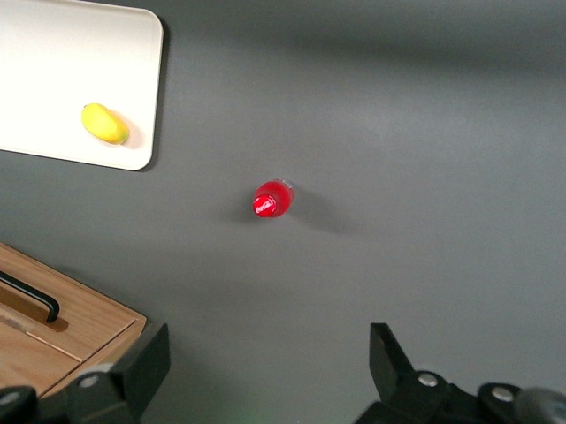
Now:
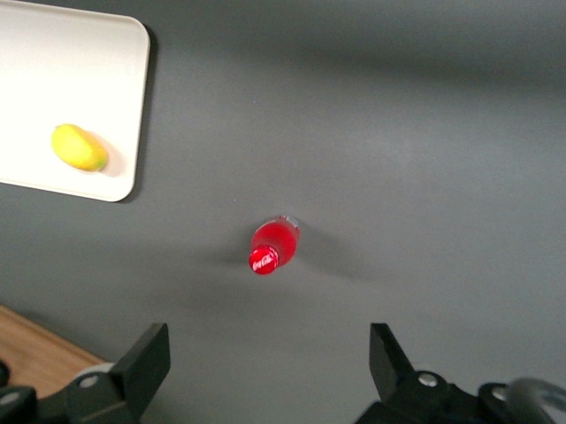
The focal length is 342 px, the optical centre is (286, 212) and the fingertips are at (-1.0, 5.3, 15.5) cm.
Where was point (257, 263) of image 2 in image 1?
[259, 208]
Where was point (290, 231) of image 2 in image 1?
[286, 189]
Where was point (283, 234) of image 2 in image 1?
[280, 190]
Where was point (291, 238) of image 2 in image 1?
[287, 194]
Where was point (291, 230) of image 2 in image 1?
[286, 189]
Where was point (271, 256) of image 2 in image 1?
[271, 202]
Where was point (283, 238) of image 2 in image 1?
[280, 192]
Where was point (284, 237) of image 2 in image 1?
[281, 192]
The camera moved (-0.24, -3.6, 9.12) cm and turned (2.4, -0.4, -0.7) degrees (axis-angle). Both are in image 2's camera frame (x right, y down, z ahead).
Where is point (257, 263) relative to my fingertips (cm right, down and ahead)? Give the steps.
Same point in image 1: (259, 208)
Lens distortion: small
With the camera's turn undone = (259, 208) rotated by (-2.4, 0.4, 0.7) degrees = (261, 222)
Parallax in y = 222 - 263 = -41 px
Pixels from centre = 222 - 212 = 10 px
Depth = (focal length * move down - pixels from centre * move ahead) / parallax = (342 * (-3.6) - 10 * 9.12) / (-41) = (-1231.2 - 91.2) / (-41) = -1322.4 / (-41) = 32.3 cm
Right of the camera = (x - centre x) * depth / focal length = (257 - 286) * 32.3 / 342 = -2.7 cm
Down from the camera = (y - centre y) * depth / focal length = (263 - 212) * 32.3 / 342 = 4.8 cm
From the fingertips = (right, down, depth) - fingertips = (-2.7, 4.8, 32.3) - (-1.0, 5.3, 15.5) = (-1.7, -0.5, 16.8) cm
Would closing now pinch that exact spot? no
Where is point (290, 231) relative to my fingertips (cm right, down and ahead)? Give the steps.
Same point in image 1: (286, 189)
Lens distortion: small
With the camera's turn undone = (286, 189) rotated by (-2.4, 0.4, 0.7) degrees = (289, 203)
Parallax in y = 203 - 231 = -28 px
Pixels from centre = 203 - 212 = -9 px
Depth = (focal length * move down - pixels from centre * move ahead) / parallax = (342 * (-3.6) - (-9) * 9.12) / (-28) = (-1231.2 - (-82.08)) / (-28) = -1149.12 / (-28) = 41.0 cm
Right of the camera = (x - centre x) * depth / focal length = (290 - 286) * 41.0 / 342 = 0.5 cm
Down from the camera = (y - centre y) * depth / focal length = (231 - 212) * 41.0 / 342 = 2.3 cm
From the fingertips = (right, down, depth) - fingertips = (0.5, 2.3, 41.0) - (-1.0, 5.3, 15.5) = (1.5, -3.0, 25.5) cm
Would closing now pinch that exact spot? no
